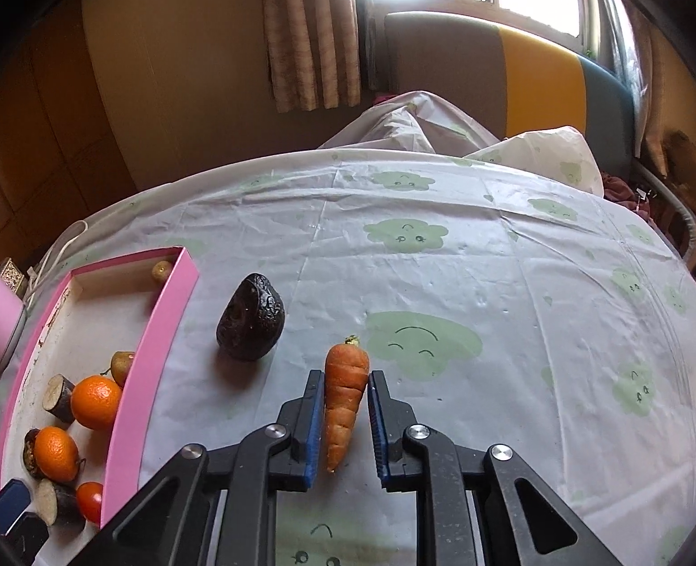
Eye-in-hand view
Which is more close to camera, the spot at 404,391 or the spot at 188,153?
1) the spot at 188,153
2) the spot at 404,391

2) the spot at 404,391

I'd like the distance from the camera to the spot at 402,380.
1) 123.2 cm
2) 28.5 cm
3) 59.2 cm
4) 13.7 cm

4) 13.7 cm

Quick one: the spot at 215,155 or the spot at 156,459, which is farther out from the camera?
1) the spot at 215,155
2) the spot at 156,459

1) the spot at 215,155

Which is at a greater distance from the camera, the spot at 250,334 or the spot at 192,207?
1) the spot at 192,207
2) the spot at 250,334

1) the spot at 192,207

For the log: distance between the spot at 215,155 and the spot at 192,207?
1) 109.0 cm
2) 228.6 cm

1) 109.0 cm

